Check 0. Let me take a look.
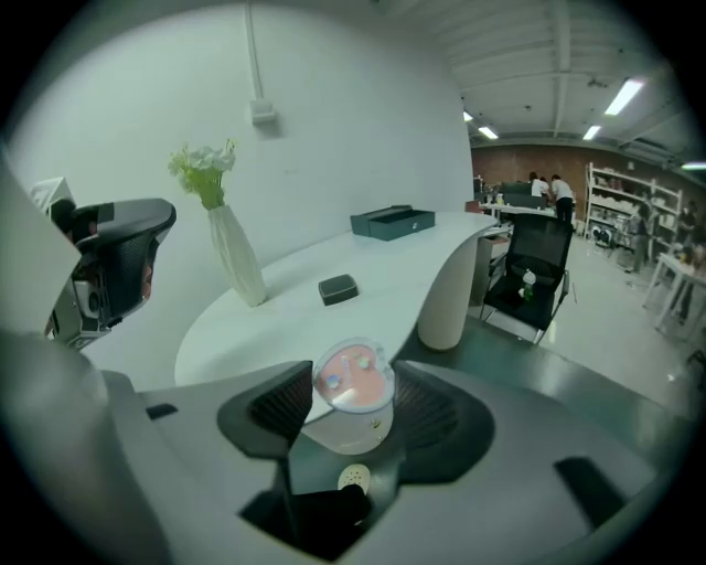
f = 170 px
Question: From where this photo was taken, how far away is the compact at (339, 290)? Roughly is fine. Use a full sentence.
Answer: Relative to the camera, the compact at (339, 290) sits at a depth of 281 millimetres.

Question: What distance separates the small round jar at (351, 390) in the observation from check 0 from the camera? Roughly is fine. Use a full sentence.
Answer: The range from the camera to the small round jar at (351, 390) in the observation from check 0 is 103 millimetres.

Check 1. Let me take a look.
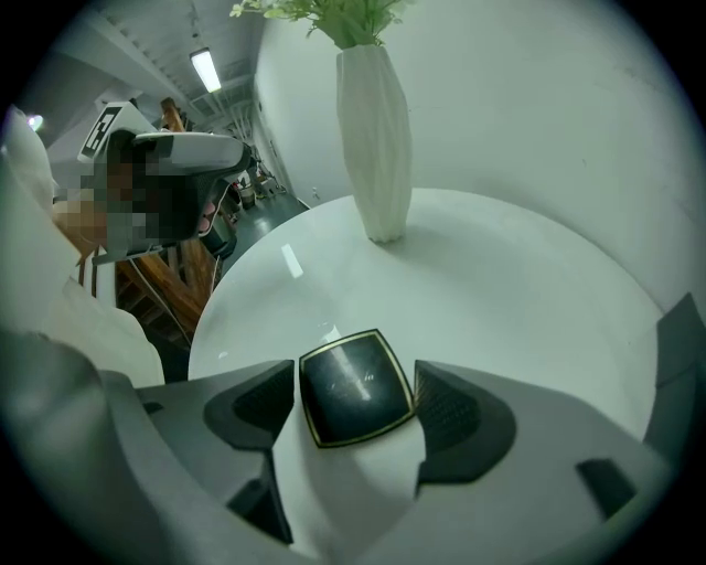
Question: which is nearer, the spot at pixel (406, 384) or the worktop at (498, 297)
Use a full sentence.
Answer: Of the worktop at (498, 297) and the spot at pixel (406, 384), the one nearer the lens is the spot at pixel (406, 384).

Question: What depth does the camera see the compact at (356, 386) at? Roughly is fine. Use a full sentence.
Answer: Judging by eye, the compact at (356, 386) is 95 millimetres from the camera.

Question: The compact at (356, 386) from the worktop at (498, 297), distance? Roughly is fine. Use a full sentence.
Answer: The real-world distance between the compact at (356, 386) and the worktop at (498, 297) is approximately 149 millimetres.

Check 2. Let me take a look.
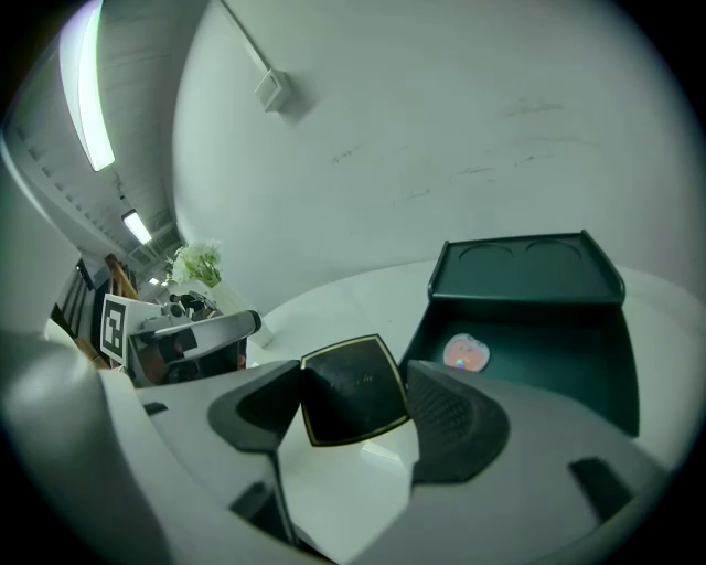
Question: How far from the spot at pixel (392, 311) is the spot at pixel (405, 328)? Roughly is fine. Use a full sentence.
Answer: Taking depth into account, the spot at pixel (405, 328) and the spot at pixel (392, 311) are 54 millimetres apart.

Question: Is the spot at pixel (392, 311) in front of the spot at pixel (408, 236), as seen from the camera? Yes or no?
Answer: Yes

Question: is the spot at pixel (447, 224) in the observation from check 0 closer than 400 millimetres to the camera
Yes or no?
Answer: No

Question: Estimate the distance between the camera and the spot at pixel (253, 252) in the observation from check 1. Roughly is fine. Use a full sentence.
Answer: The z-distance from the camera to the spot at pixel (253, 252) in the observation from check 1 is 265 millimetres.

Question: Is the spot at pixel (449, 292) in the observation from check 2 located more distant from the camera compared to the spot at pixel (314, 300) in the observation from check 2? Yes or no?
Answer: No

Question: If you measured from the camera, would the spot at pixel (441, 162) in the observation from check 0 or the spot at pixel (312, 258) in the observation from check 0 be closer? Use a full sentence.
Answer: Of the spot at pixel (312, 258) in the observation from check 0 and the spot at pixel (441, 162) in the observation from check 0, the one nearer the lens is the spot at pixel (312, 258) in the observation from check 0.

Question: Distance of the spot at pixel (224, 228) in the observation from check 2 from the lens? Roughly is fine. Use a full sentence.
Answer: The spot at pixel (224, 228) in the observation from check 2 appears at a camera distance of 904 millimetres.

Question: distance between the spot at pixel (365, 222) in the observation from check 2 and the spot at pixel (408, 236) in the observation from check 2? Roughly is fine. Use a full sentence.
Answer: The spot at pixel (365, 222) in the observation from check 2 and the spot at pixel (408, 236) in the observation from check 2 are 119 millimetres apart.

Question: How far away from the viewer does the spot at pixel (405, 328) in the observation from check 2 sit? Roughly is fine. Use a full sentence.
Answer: The camera sees the spot at pixel (405, 328) in the observation from check 2 at a depth of 271 millimetres.

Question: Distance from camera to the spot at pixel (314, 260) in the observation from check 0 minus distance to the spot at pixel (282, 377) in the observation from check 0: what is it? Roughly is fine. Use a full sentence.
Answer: Relative to the spot at pixel (282, 377) in the observation from check 0, the spot at pixel (314, 260) in the observation from check 0 is further back by 428 millimetres.

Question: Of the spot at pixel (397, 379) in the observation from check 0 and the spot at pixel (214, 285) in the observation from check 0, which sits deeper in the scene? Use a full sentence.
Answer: For the spot at pixel (397, 379) in the observation from check 0 versus the spot at pixel (214, 285) in the observation from check 0, the deeper object is the spot at pixel (214, 285) in the observation from check 0.

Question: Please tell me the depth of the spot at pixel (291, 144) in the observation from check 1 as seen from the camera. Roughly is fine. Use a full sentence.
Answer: The z-distance from the camera to the spot at pixel (291, 144) in the observation from check 1 is 1411 millimetres.

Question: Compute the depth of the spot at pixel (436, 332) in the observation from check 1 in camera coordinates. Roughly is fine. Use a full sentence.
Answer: The spot at pixel (436, 332) in the observation from check 1 is at a depth of 122 millimetres.

